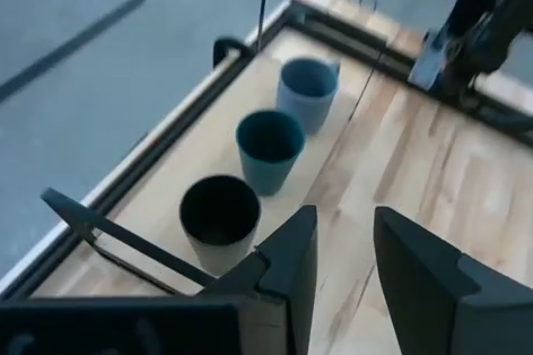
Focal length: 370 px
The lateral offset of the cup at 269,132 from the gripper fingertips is 70mm left.
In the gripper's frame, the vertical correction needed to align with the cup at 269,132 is 80mm down.
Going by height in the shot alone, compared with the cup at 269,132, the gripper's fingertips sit lower.
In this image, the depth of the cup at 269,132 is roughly 485mm.
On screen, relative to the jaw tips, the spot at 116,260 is lower.
